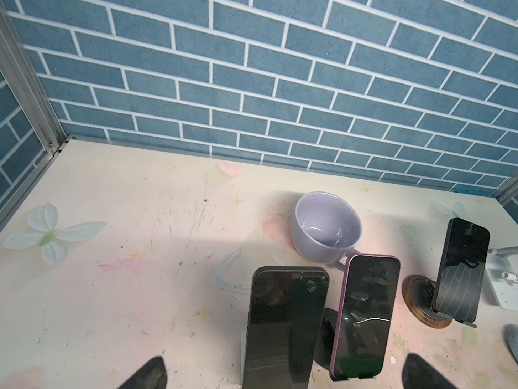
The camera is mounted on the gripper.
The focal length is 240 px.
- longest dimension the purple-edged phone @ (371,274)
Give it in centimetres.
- 14.5cm
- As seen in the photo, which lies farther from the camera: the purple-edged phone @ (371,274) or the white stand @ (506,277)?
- the white stand
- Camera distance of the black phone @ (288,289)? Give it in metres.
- 0.214m
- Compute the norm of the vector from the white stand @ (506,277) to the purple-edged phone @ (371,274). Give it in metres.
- 0.382m
